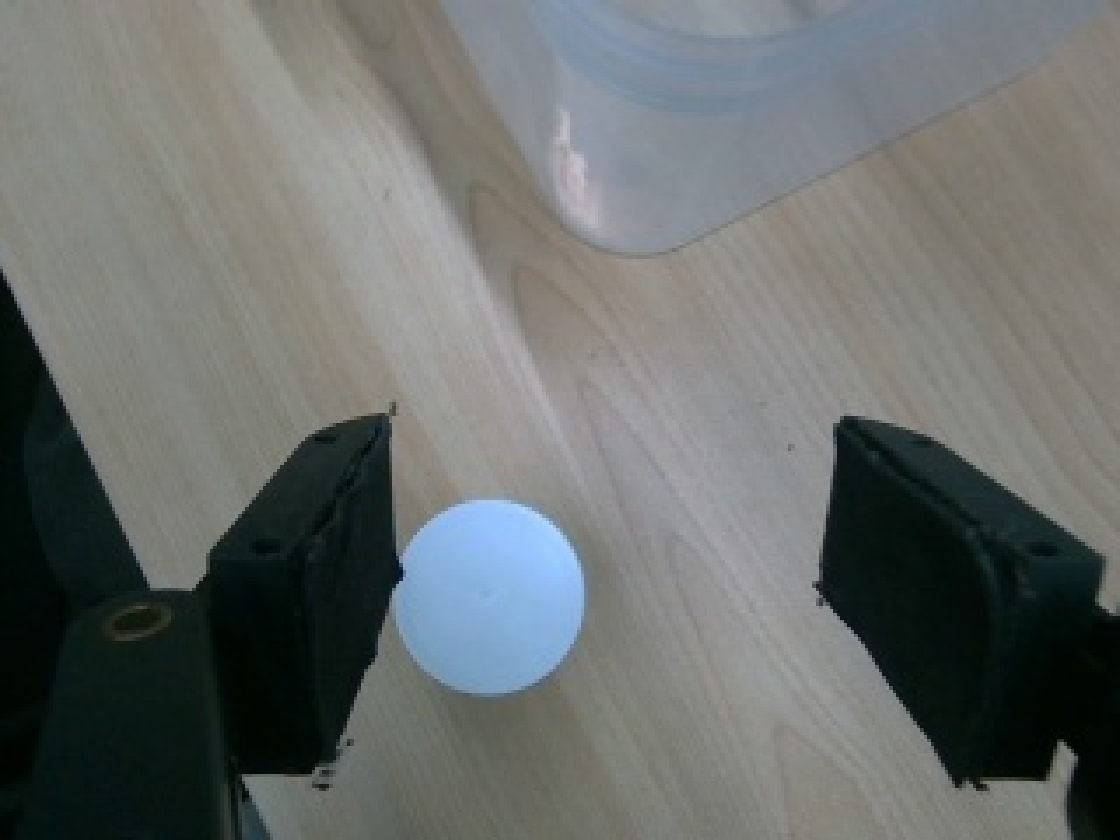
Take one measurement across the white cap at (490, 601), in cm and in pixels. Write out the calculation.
True size ≈ 4.0 cm
Edge pixels: (490, 498), (490, 694)
Size in the image = 694 - 498 = 196 px
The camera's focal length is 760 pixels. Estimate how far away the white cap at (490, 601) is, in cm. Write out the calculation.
Depth = focal length × true size / size in the image = 760 × 4.0 / 196 = 15.5 cm
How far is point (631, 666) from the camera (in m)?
0.207
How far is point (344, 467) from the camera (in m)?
0.086
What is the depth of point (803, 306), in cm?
22.3
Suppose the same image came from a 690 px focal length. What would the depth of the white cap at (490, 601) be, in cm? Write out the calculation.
Depth = focal length × true size / size in the image = 690 × 4.0 / 196 = 14.1 cm
